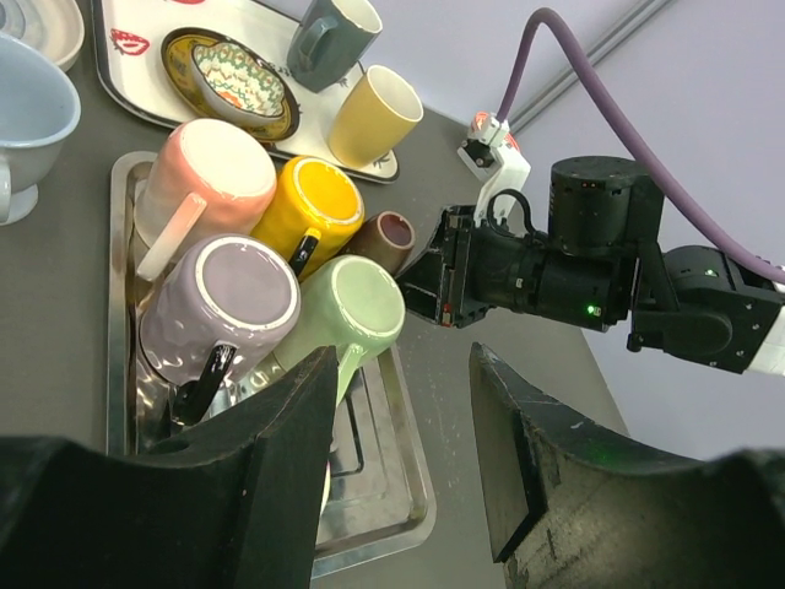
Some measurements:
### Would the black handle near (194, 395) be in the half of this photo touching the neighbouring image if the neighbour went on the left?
yes

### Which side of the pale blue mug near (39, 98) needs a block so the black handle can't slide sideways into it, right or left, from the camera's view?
right

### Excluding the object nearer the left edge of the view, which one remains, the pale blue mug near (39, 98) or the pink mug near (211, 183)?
the pink mug

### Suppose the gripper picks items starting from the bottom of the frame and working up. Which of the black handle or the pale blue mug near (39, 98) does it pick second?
the pale blue mug

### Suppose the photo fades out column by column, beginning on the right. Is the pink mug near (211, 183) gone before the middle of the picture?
no

